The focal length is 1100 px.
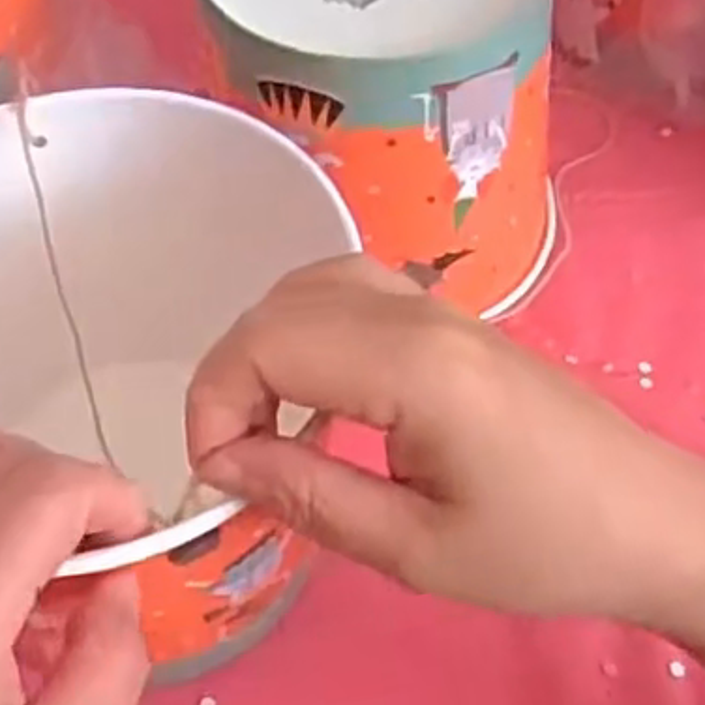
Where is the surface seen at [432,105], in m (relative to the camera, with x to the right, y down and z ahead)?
(0.027, -0.085, 0.373)

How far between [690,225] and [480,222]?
0.401 ft

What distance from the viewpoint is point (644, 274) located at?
0.47 m

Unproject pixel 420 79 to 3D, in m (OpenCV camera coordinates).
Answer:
(0.023, -0.092, 0.366)

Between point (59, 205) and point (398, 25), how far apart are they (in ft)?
0.43

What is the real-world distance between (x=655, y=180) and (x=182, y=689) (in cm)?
30.6

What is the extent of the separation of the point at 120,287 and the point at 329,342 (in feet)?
0.57

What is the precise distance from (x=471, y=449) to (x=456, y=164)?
18.0cm

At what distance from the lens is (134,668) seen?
251 mm

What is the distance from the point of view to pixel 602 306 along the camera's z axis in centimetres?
46.4

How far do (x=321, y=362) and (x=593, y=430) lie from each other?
0.206 ft

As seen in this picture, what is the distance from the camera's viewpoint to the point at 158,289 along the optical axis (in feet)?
1.29

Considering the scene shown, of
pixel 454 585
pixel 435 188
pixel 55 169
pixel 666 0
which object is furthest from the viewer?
pixel 666 0

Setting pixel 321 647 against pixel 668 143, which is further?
pixel 668 143

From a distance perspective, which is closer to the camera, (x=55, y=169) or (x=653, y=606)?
(x=653, y=606)

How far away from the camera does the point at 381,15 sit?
0.38m

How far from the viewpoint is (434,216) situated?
41.1 centimetres

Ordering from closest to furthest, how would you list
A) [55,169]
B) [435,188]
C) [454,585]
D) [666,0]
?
[454,585]
[55,169]
[435,188]
[666,0]

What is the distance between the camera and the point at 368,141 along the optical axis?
38.0 centimetres

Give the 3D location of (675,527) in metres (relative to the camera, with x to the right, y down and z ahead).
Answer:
(0.072, 0.039, 0.248)

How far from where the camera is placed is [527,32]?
0.38 metres

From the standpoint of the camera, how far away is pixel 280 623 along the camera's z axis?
0.39 meters
